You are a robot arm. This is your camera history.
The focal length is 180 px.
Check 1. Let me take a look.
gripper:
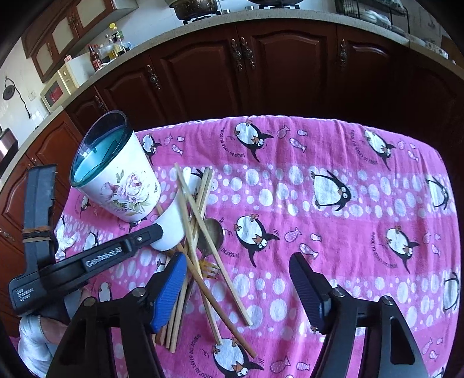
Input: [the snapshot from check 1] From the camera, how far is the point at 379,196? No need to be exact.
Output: Approximately 0.18 meters.
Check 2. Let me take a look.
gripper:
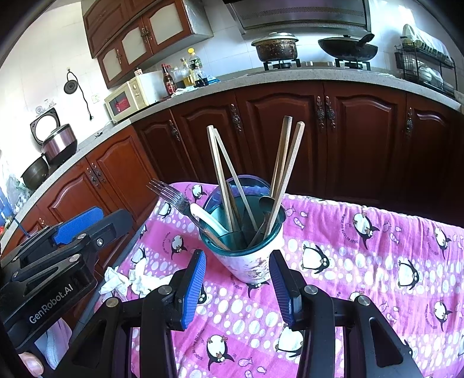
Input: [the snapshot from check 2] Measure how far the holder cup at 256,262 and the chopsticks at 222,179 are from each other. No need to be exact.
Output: Approximately 0.13 meters.
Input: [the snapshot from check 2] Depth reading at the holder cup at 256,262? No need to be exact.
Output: Approximately 0.23 meters.
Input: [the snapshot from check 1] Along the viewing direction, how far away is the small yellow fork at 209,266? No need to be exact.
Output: Approximately 0.19 meters.
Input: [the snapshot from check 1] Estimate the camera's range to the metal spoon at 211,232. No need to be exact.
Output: Approximately 0.22 meters.
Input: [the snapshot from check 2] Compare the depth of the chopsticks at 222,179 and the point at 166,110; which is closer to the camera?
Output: The chopsticks at 222,179.
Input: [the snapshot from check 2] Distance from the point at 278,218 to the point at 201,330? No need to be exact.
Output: Approximately 0.22 meters.
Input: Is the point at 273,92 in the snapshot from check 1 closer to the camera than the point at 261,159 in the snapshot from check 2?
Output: Yes.
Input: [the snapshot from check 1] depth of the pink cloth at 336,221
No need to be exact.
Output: Approximately 0.19 meters.
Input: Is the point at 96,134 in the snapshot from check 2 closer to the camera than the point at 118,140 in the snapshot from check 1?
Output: No.
